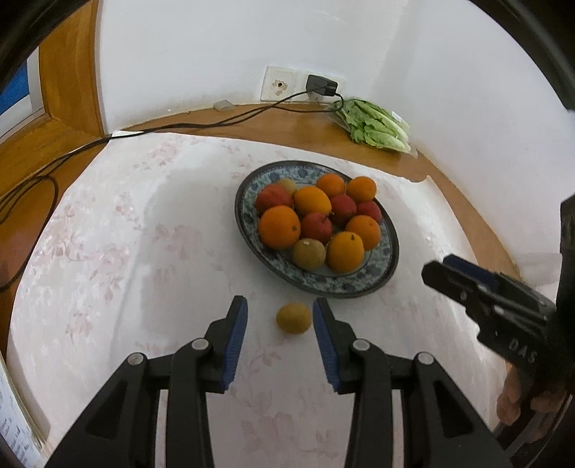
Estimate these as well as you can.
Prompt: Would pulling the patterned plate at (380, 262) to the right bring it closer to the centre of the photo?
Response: No.

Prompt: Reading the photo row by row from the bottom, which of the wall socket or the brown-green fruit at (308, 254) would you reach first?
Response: The brown-green fruit.

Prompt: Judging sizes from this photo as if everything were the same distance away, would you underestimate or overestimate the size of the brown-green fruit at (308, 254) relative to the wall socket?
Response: Overestimate.

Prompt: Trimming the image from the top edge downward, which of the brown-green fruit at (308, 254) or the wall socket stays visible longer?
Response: The brown-green fruit.

